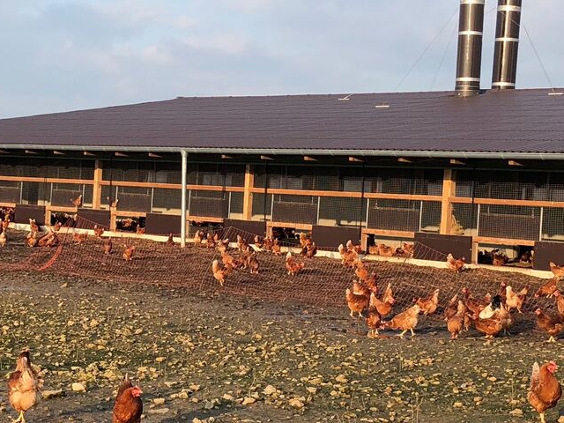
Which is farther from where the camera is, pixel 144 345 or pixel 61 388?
pixel 144 345

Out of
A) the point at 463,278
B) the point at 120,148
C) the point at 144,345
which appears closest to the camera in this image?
the point at 144,345

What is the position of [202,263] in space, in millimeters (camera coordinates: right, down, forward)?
(-1229, 792, 18367)

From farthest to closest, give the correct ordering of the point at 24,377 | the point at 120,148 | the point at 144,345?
1. the point at 120,148
2. the point at 144,345
3. the point at 24,377

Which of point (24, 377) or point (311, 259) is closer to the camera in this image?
point (24, 377)

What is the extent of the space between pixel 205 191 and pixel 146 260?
4292mm

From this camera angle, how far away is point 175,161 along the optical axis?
23.0m

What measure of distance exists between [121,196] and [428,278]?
26.9 ft

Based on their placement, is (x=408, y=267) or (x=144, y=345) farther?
(x=408, y=267)

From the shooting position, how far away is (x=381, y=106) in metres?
28.0

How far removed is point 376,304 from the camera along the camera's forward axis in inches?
495

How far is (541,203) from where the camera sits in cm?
1880

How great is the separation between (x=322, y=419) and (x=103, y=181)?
53.1ft

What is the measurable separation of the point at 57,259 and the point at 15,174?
765 cm

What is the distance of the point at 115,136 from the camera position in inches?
934

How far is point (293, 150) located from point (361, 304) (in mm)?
7334

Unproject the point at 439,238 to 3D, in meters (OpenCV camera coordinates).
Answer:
(2.53, 0.44, 19.69)

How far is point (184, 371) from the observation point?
32.6 feet

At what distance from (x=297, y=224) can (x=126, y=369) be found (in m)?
11.8

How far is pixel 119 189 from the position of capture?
23.9 metres

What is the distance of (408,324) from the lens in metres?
12.2

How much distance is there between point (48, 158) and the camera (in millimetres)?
24781

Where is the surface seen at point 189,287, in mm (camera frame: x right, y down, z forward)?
(-1236, 1021, 15999)
